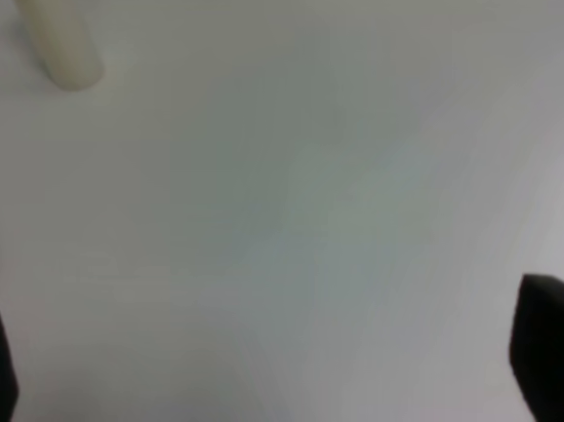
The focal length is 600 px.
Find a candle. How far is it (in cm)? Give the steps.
Location: (52, 31)
Edge pixels: (25, 27), (77, 2)
Apparent span = √((77 - 25)² + (27 - 2)²) = 58 px
Real span ≈ 4.0 cm
Depth = focal length · real span / apparent span = 600 · 4.0 / 58 = 41.4 cm
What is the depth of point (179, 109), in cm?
45.1
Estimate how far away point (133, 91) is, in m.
0.465
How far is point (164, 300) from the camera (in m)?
0.351
